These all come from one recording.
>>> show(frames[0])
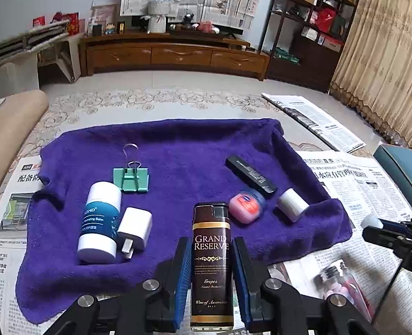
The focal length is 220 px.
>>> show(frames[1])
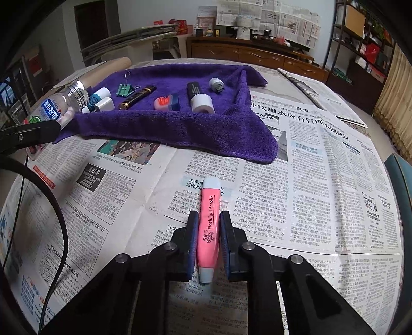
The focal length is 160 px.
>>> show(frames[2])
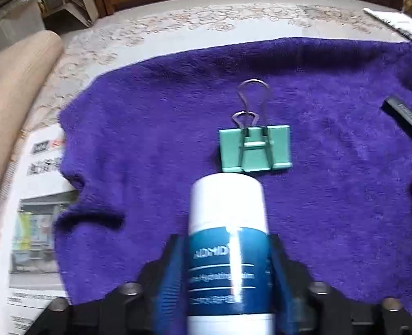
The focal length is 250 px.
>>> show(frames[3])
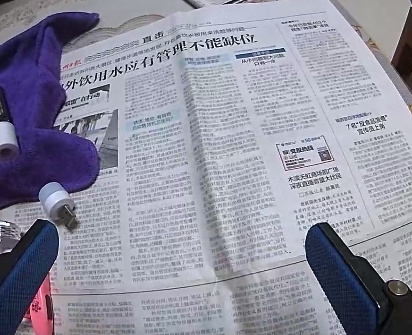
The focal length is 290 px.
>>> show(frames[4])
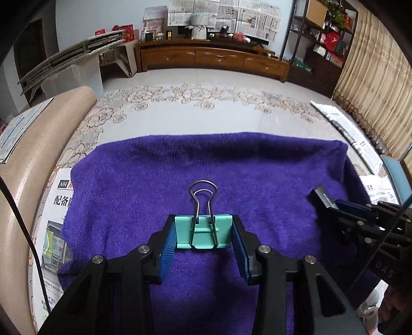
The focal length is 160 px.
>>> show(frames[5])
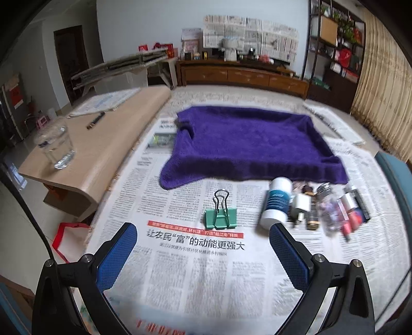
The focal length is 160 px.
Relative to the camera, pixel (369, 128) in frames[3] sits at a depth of 204 mm.
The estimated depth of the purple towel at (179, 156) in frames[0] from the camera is 298 mm.
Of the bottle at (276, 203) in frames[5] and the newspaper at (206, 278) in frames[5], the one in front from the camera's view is the newspaper.
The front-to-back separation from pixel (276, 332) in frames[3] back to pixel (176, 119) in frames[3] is 84 mm.
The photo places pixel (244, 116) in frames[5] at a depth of 385 mm.
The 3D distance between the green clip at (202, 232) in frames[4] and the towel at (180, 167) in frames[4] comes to 73 mm.
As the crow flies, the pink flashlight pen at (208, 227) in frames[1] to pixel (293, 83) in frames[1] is 426 mm.
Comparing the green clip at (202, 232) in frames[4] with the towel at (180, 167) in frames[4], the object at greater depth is the towel.
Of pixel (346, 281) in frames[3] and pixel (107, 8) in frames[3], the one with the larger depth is pixel (107, 8) in frames[3].
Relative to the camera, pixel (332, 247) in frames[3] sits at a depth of 92 mm.
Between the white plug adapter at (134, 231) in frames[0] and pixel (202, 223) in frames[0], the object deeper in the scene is the white plug adapter at (134, 231) in frames[0].
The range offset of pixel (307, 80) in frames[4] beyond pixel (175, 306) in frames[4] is 1479 mm.
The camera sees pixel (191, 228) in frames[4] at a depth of 109 mm.
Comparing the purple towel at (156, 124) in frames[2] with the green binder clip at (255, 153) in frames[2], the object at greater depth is the purple towel.
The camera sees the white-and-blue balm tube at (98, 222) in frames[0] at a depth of 165 mm.
